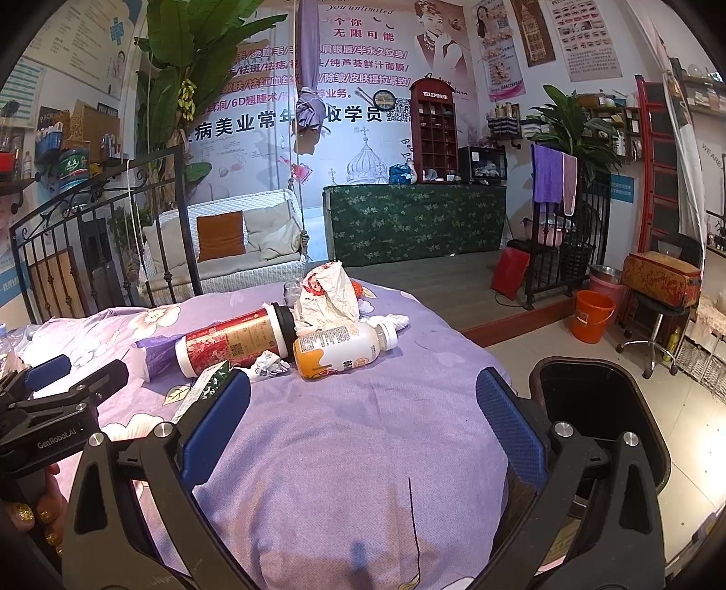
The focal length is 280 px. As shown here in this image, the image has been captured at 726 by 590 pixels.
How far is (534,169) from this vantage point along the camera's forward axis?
46.53 inches

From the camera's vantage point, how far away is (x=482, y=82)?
2.40 metres

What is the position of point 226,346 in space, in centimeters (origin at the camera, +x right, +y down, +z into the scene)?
(-18.9, 7.2, 34.5)

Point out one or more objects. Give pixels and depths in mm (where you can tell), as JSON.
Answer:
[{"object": "black bin", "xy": [599, 422]}, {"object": "box", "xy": [658, 290]}, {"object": "bottle", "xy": [345, 350], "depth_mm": 357}, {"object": "green counter", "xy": [418, 222], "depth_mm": 2493}, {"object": "orange bucket", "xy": [592, 315], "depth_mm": 1234}]

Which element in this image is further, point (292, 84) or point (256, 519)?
point (292, 84)

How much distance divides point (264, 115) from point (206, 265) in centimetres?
164.7

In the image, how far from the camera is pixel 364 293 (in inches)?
22.63

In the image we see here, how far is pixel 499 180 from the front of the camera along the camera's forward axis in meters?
2.65

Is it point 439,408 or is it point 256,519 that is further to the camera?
point 439,408

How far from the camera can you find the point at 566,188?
126.4cm

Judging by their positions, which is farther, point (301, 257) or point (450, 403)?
point (301, 257)

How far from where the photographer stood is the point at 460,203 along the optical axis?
254.2 centimetres

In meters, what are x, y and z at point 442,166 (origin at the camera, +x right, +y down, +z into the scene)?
(0.833, -1.373, 2.704)

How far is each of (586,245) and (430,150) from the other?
182.1 cm

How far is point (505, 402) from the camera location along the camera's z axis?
0.08 meters

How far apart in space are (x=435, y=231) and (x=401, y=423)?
8.194 ft

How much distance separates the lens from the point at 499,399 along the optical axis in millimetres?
87

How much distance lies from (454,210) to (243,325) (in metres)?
2.57
